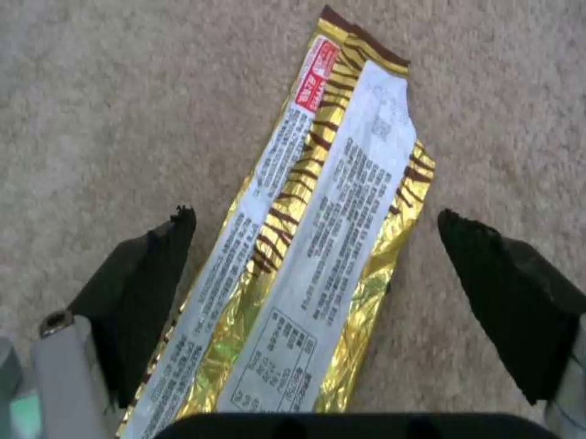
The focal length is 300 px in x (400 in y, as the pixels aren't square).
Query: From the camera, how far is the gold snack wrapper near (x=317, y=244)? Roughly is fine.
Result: 0.12 m.
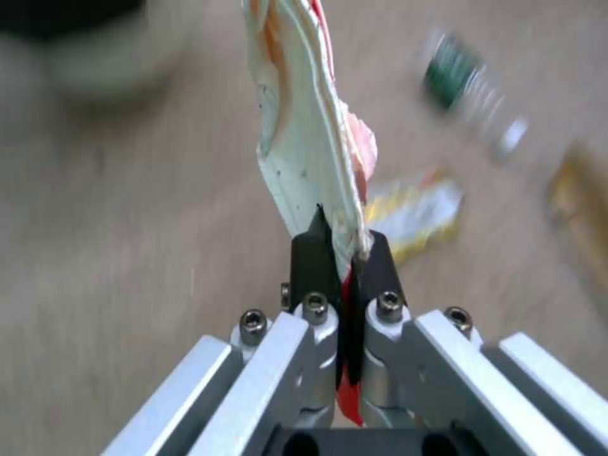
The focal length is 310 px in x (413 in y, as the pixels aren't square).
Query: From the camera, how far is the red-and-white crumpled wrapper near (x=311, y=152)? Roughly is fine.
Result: 0.13 m.
